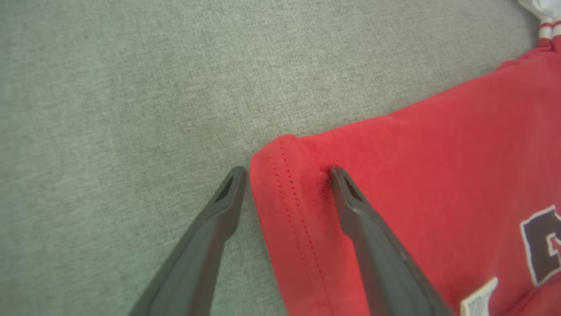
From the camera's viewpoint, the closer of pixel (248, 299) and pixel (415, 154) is pixel (248, 299).
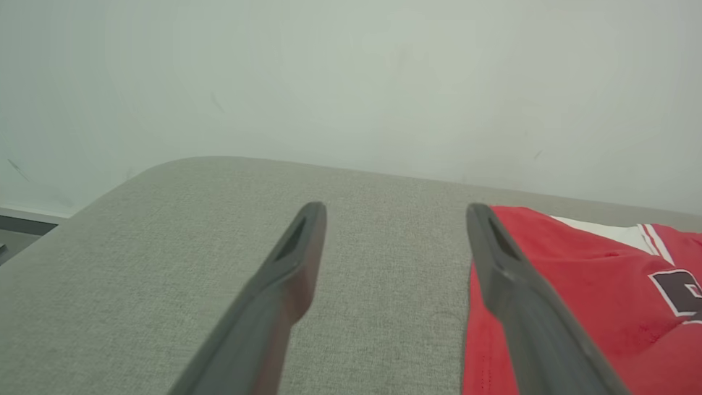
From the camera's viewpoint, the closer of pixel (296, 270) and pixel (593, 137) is pixel (296, 270).
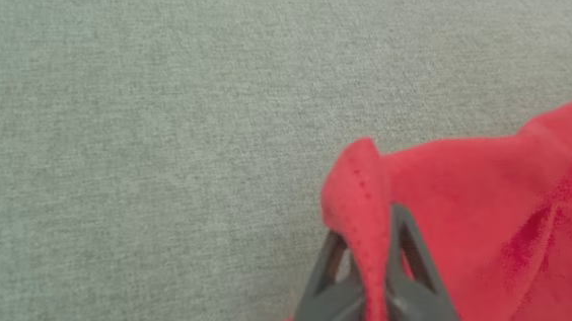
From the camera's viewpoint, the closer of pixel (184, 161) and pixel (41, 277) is pixel (41, 277).
